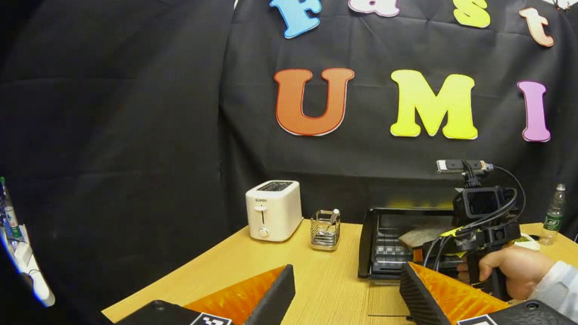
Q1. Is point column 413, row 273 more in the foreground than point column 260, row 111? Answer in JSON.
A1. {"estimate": true}

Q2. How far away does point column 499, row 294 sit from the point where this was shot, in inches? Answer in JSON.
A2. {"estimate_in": 6.6}

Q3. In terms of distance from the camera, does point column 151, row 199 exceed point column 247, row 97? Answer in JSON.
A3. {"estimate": false}

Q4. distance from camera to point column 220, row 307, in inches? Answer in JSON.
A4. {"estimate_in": 3.7}

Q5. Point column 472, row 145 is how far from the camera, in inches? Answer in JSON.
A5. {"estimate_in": 26.4}

